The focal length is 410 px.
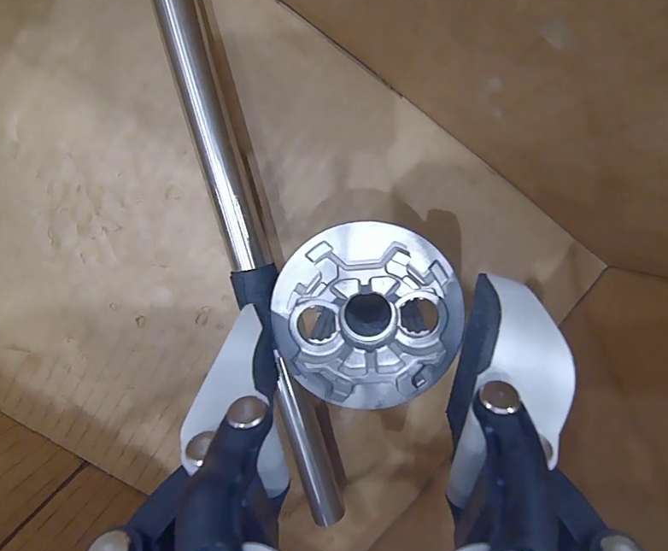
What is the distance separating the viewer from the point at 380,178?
17.2 centimetres

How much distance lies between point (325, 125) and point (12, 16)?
5.11 inches

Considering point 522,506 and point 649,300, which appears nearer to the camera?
point 522,506

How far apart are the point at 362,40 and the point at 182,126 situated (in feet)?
0.261

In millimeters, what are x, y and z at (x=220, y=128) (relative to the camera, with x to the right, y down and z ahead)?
(-42, -51, 157)

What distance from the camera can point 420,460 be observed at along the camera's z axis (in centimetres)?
19.6

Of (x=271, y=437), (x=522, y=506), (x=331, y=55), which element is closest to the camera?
(x=522, y=506)

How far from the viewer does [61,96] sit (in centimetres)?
17.4

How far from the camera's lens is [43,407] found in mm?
203

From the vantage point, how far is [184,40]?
0.151 m

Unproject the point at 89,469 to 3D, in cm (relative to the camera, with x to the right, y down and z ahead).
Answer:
(-12.0, 9.6, 20.7)

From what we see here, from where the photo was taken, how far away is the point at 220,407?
0.094 meters

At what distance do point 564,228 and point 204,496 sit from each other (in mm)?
166

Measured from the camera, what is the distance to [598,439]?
127 mm

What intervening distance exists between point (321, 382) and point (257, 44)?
131mm

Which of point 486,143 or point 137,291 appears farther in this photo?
point 137,291

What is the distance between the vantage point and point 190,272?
0.184 meters

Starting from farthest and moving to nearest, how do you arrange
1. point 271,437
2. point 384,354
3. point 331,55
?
1. point 331,55
2. point 384,354
3. point 271,437

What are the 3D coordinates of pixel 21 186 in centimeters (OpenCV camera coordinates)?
(-13.0, -3.5, 18.3)

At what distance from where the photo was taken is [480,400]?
8.0 cm

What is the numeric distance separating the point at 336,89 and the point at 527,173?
8.1 centimetres

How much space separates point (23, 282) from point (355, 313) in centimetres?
15.8

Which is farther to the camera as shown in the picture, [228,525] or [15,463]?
[15,463]
